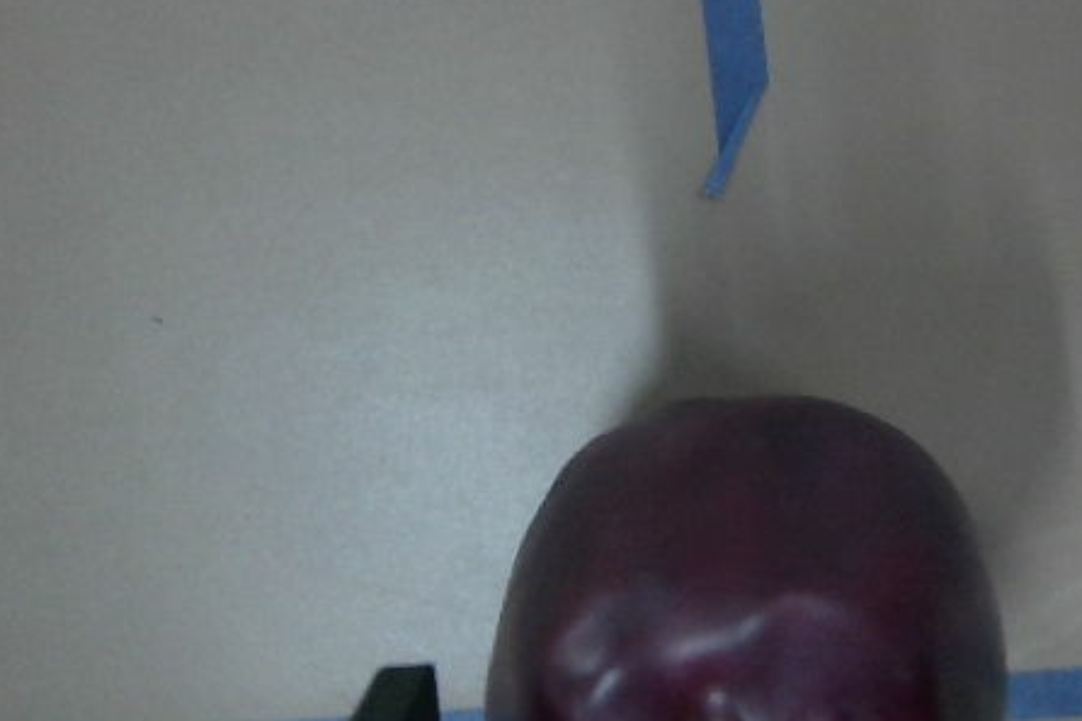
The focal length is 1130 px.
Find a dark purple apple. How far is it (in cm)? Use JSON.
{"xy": [748, 654], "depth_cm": 14.9}
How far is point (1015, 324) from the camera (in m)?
0.20
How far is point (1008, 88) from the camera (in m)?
0.20
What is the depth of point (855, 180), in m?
0.20
